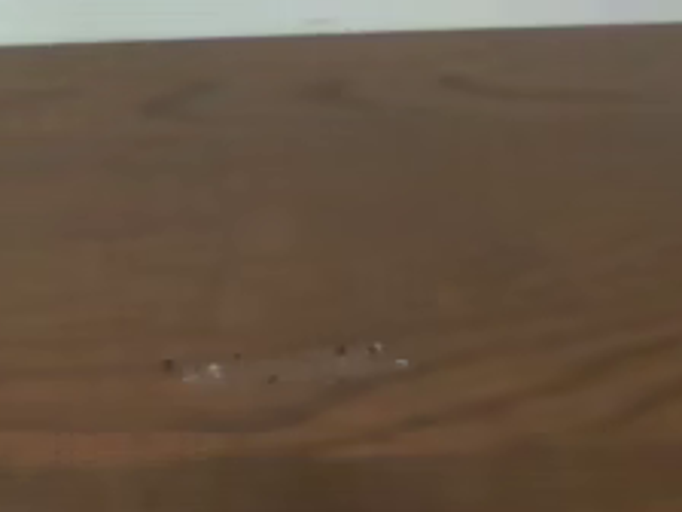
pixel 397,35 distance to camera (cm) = 58.9
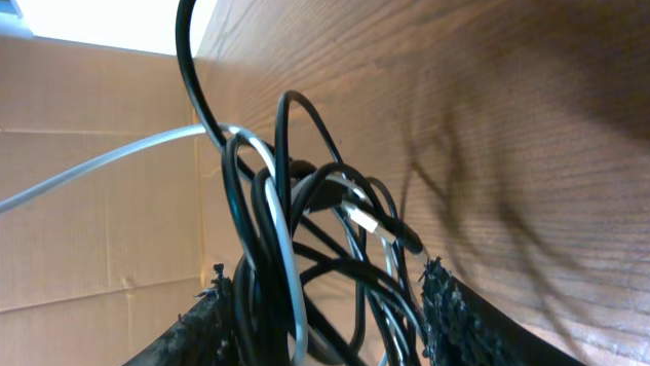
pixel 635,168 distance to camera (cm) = 12.5
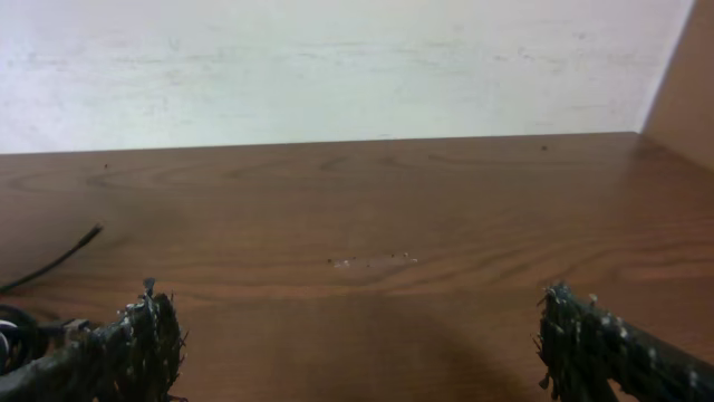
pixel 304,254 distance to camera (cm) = 36.1
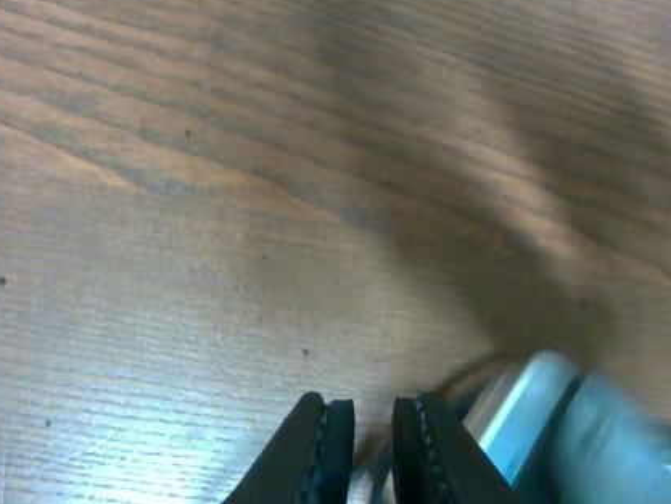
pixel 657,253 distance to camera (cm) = 26.3
